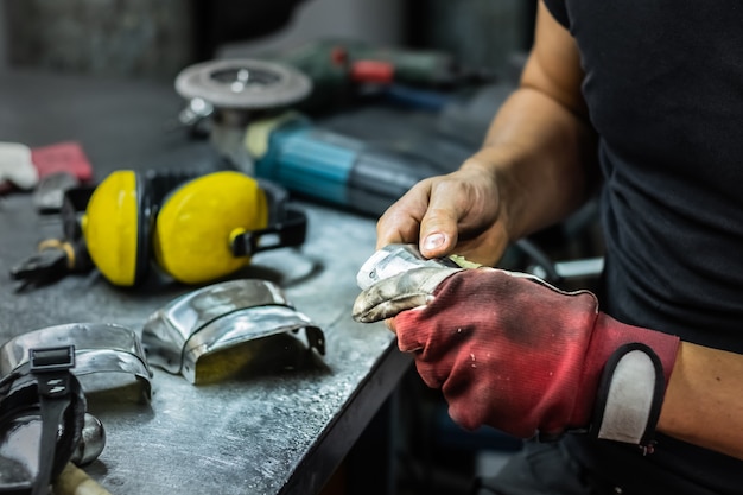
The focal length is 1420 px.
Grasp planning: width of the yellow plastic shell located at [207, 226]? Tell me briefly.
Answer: I'd estimate 0.083 meters.
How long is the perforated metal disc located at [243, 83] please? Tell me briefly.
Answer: Looks like 0.136 meters.
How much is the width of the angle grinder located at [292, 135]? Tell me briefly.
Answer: Looks like 0.101 meters.
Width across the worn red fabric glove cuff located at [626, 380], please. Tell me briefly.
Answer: It measures about 0.074 meters.
